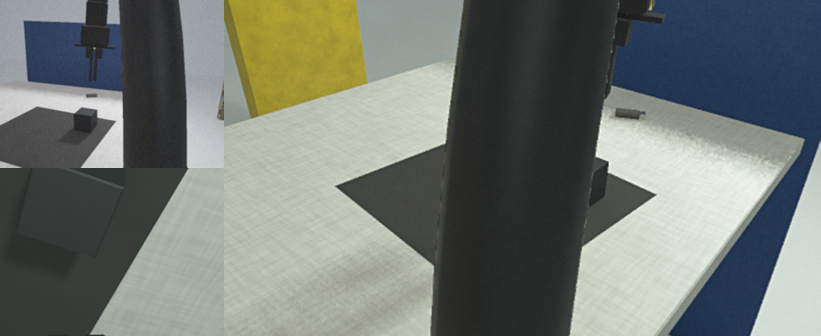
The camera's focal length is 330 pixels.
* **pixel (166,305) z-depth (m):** 0.309
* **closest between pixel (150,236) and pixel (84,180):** pixel (84,180)
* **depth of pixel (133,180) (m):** 0.238
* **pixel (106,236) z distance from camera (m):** 0.267
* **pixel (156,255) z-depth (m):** 0.277
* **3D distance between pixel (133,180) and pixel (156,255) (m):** 0.070
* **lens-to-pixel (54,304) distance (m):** 0.312
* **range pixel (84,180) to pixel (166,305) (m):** 0.167
